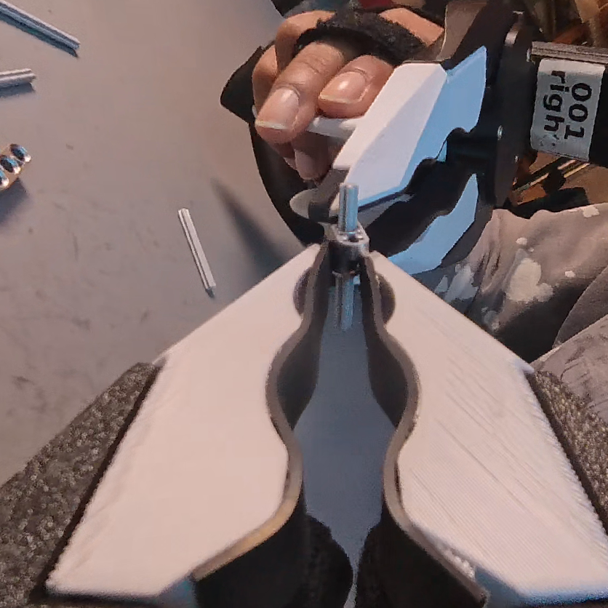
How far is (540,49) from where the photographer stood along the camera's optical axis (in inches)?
9.94

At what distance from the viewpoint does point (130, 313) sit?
0.208 m

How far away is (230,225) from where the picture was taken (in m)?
0.306

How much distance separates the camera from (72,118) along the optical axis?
0.234 meters

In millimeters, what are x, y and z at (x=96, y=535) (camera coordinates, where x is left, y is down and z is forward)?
(24, 28, 71)

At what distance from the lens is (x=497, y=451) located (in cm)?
7.9

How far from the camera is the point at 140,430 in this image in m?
0.086

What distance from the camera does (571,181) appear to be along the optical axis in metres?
4.672

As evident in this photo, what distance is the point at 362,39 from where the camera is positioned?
7.97 inches

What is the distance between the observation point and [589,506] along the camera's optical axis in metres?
0.070
